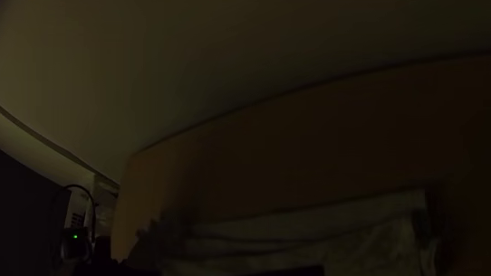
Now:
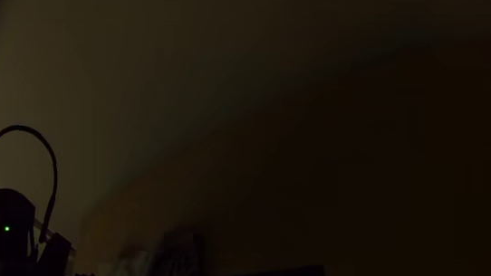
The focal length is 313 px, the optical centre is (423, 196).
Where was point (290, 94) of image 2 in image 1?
[388, 63]
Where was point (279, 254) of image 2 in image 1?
[381, 247]
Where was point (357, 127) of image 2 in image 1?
[470, 123]
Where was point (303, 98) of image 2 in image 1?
[407, 73]
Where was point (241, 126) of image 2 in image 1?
[331, 90]
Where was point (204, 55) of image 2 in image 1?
[296, 12]
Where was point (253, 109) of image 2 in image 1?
[343, 71]
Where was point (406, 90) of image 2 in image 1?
out of view
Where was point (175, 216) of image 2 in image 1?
[249, 179]
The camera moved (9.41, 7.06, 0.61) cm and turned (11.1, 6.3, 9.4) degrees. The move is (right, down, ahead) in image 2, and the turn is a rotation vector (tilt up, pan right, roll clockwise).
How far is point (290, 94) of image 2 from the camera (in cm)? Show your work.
Match in image 1: (388, 63)
Lens distortion: too large to triangulate
Depth ≈ 48.2 cm
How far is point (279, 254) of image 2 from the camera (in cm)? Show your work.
Match in image 1: (381, 247)
Lens distortion: too large to triangulate
Depth ≈ 32.8 cm
